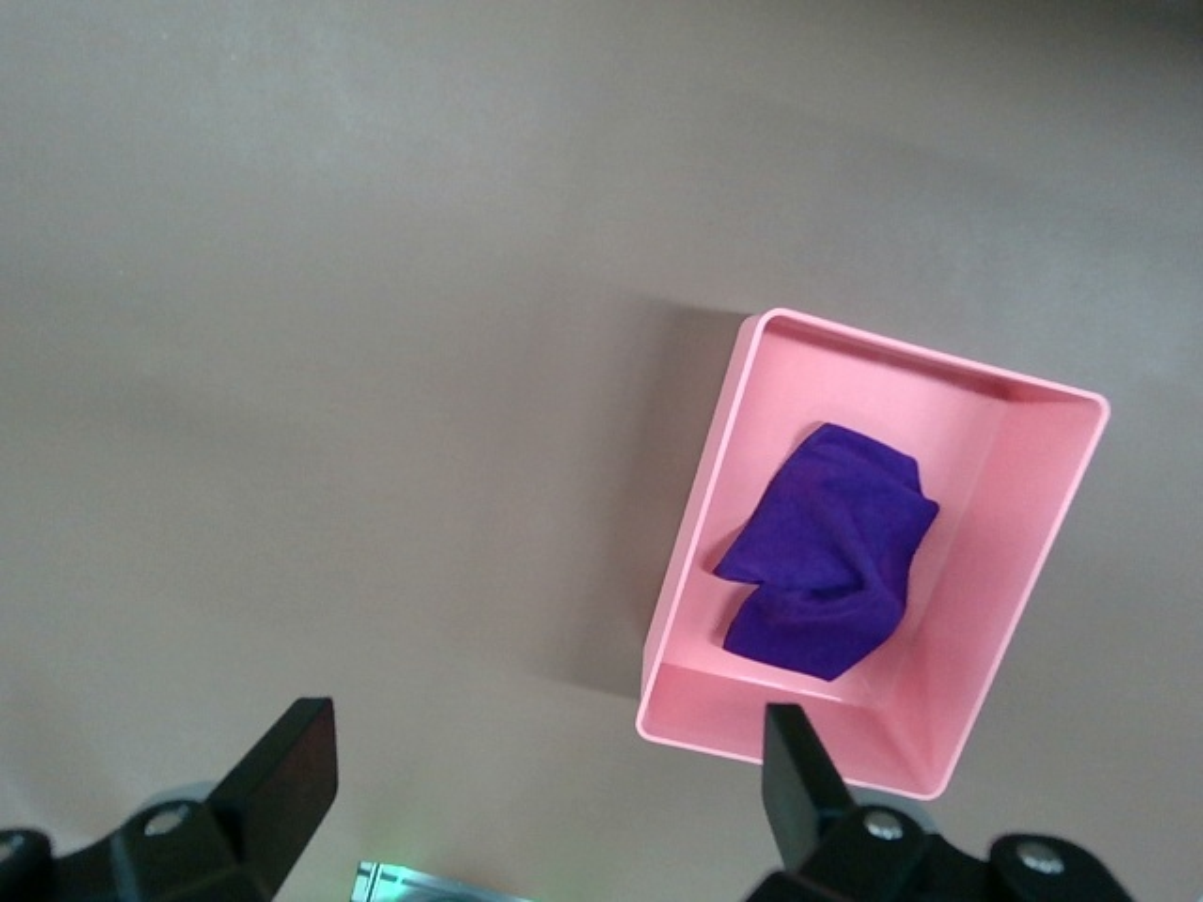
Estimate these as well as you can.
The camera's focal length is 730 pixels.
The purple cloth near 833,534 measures 13.6 centimetres across.
